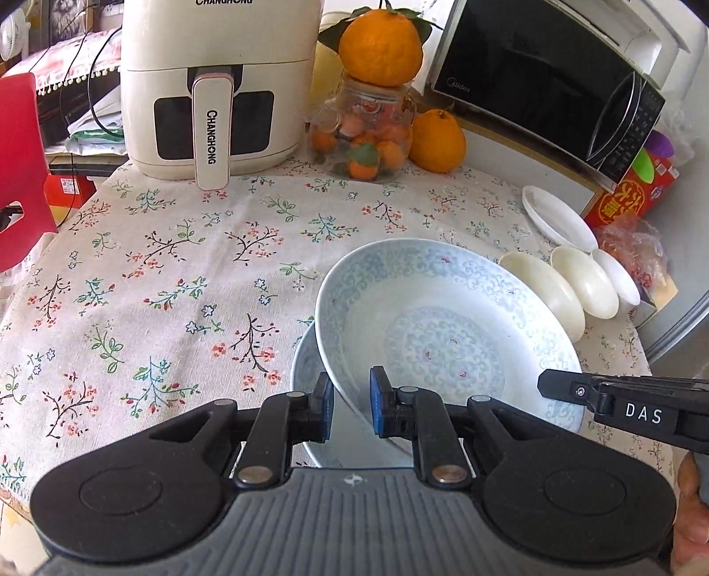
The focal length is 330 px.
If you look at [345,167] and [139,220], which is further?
[345,167]

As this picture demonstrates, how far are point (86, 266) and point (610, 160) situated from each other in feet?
2.630

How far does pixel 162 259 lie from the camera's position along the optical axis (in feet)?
0.830

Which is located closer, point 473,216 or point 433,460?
point 433,460

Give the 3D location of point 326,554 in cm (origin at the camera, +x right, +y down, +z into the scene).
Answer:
(-0.4, 4.0, 4.0)

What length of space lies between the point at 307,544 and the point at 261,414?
0.159 feet

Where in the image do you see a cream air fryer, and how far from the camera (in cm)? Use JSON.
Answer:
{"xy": [217, 84], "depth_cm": 20.6}

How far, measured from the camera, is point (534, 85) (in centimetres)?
38.4

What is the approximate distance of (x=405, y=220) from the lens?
0.359 meters

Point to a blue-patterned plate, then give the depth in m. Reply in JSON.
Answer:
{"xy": [443, 328], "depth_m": 0.202}

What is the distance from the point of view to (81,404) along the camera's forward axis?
16.1cm

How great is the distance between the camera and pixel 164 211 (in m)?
0.288

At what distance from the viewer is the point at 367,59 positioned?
10.79 inches

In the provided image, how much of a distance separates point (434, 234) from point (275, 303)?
0.658 ft

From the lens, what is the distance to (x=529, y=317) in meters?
0.203

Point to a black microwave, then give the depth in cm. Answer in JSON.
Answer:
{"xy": [545, 80], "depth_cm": 37.2}

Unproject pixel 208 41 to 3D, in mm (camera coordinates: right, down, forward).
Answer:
(-129, -235, 208)

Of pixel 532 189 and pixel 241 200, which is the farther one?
pixel 532 189

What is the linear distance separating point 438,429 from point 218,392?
6.52 inches

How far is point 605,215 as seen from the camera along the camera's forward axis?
67.7cm
